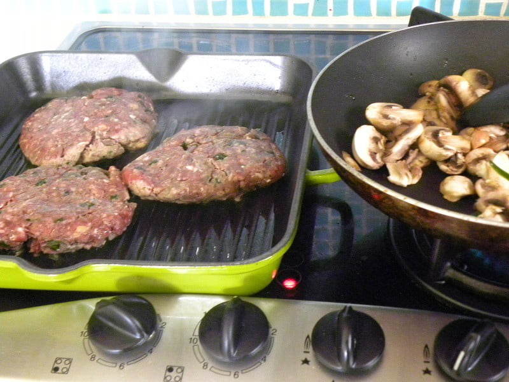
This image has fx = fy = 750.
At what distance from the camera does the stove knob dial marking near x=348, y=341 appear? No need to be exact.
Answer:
0.44 metres
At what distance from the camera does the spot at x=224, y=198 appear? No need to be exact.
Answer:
0.60 metres
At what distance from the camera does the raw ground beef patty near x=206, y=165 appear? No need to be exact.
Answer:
0.62 metres
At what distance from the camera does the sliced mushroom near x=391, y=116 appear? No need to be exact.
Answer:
0.55 metres
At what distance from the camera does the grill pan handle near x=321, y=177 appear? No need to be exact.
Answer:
0.58 metres
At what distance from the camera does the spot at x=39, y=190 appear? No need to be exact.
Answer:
0.61 metres
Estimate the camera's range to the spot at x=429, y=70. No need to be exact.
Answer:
0.60 metres
